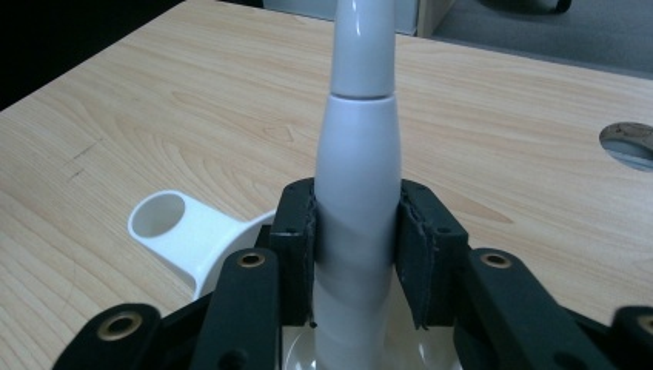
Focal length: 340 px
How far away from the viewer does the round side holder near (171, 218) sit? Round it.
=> 13 centimetres
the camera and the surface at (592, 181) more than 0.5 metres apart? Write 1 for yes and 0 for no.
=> 0
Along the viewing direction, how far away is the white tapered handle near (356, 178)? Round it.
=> 8 centimetres
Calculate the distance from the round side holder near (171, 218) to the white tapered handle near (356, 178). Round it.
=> 8 centimetres
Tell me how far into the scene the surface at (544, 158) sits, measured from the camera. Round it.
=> 24 centimetres
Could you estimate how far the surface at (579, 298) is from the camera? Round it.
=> 18 centimetres
